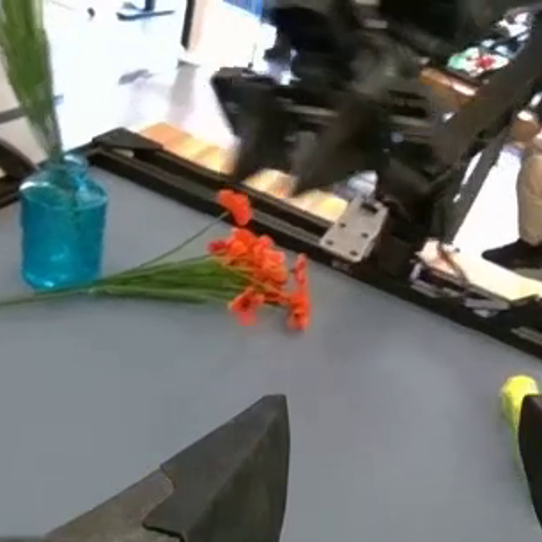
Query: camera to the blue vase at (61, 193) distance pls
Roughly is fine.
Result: About 45 centimetres.
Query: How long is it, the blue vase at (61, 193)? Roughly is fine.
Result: About 11 centimetres.
